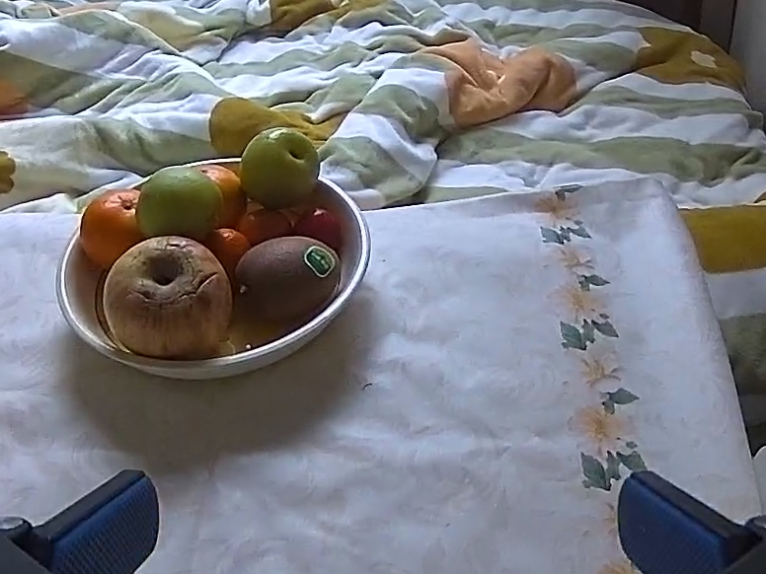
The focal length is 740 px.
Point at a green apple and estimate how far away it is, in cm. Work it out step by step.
Location: (281, 159)
Opposite edges: (279, 127), (279, 208)
Span in pixels = 208 - 127 = 81 px
Physical span: about 5.2 cm
Depth = focal length * physical span / span in pixels = 740 * 5.2 / 81 = 47.5 cm
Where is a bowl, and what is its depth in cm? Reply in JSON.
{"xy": [78, 288], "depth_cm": 43.2}
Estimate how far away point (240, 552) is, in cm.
33.4
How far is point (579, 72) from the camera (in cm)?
101.6
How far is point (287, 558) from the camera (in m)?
0.33
